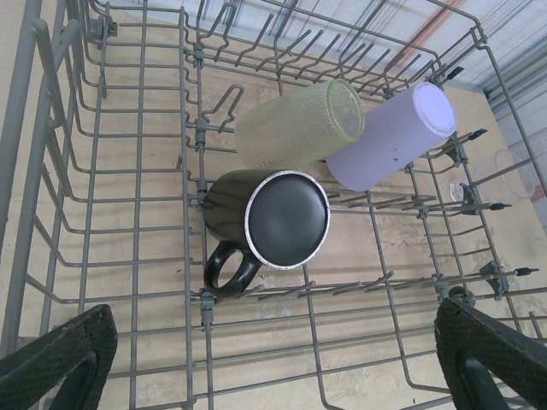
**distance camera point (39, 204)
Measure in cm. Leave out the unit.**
31.0

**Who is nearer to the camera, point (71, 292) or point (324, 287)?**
point (71, 292)

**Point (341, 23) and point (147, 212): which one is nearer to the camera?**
point (147, 212)

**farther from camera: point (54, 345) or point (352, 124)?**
point (352, 124)

